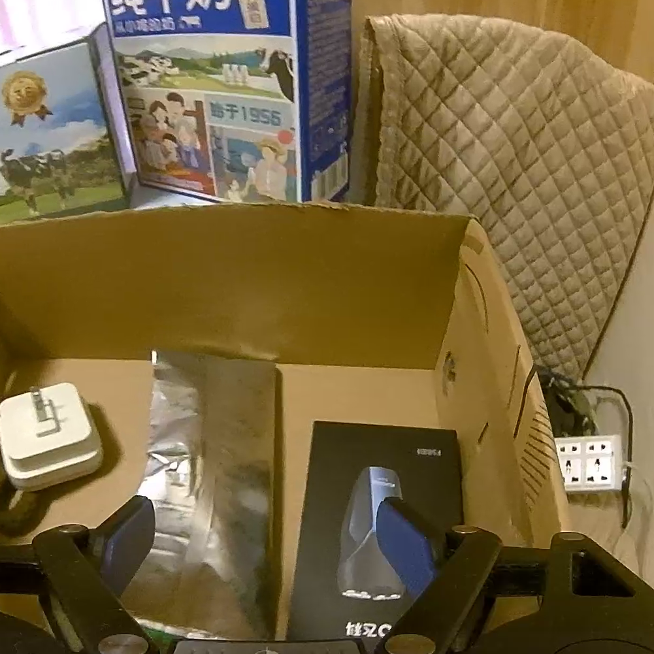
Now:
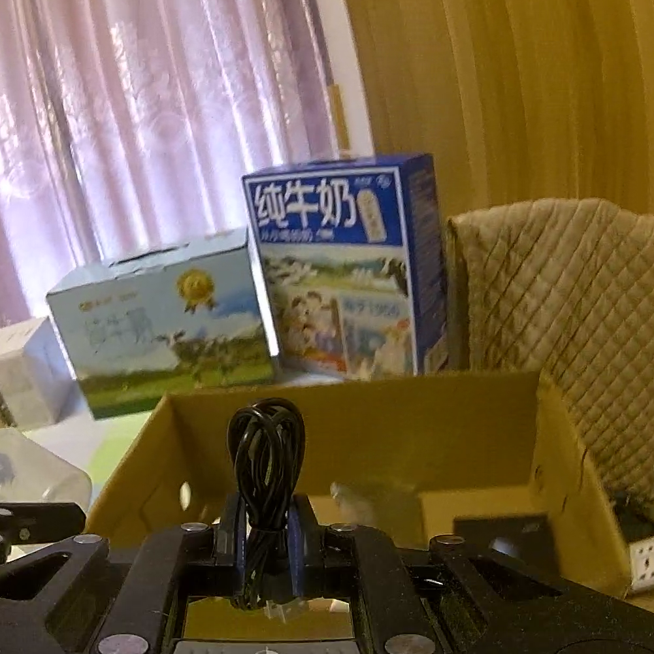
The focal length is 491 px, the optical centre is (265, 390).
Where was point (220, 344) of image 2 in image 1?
[56, 161]
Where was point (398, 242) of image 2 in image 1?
[285, 30]
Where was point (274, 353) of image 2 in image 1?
[130, 170]
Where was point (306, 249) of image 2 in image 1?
[167, 40]
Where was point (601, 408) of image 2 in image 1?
[535, 274]
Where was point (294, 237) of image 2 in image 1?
[153, 27]
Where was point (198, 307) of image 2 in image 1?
[28, 118]
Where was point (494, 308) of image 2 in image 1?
[415, 132]
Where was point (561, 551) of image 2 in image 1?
[469, 494]
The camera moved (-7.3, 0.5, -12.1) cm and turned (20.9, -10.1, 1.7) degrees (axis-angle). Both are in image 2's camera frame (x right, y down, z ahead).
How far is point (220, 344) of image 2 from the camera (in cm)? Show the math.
In image 1: (56, 161)
Lens distortion: too large to triangulate
Depth ~ 62.4 cm
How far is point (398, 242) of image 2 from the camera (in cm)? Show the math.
In image 1: (285, 30)
Lens distortion: too large to triangulate
Depth ~ 49.2 cm
